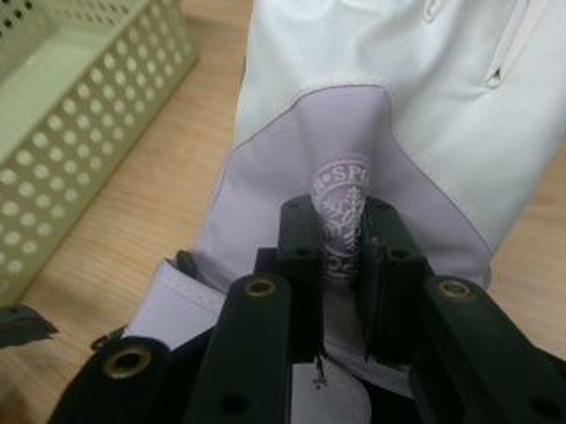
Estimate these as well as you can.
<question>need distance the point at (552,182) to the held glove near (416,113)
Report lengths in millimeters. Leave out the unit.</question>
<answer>208</answer>
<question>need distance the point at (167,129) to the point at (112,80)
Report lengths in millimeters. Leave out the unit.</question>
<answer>59</answer>
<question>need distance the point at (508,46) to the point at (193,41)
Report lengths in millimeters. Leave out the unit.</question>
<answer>308</answer>
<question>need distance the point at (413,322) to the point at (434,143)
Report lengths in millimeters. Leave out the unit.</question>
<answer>46</answer>
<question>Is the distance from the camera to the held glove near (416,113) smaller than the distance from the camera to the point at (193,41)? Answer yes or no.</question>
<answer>yes</answer>
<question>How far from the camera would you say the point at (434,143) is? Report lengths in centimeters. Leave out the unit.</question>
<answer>9.5</answer>
